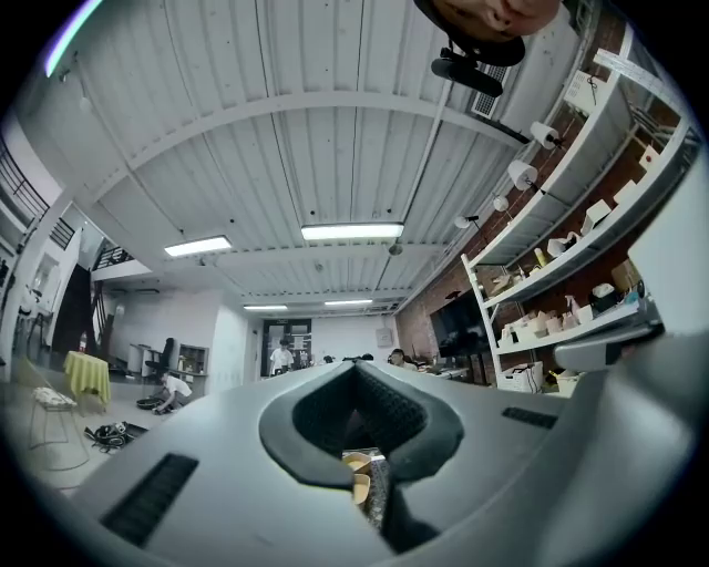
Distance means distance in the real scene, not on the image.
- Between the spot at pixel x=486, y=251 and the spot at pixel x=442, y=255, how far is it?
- It's about 160cm.
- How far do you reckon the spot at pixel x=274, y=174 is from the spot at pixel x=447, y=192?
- Straight line: 212cm.
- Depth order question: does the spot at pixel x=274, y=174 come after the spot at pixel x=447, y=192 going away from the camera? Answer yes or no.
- no
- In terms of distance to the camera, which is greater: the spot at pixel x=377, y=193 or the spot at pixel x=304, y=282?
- The farther one is the spot at pixel x=304, y=282.
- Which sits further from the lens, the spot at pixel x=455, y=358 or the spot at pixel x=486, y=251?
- The spot at pixel x=455, y=358 is deeper.
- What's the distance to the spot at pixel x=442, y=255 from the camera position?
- Maybe 281cm.
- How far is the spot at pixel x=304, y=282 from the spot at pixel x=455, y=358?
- It's about 350cm.
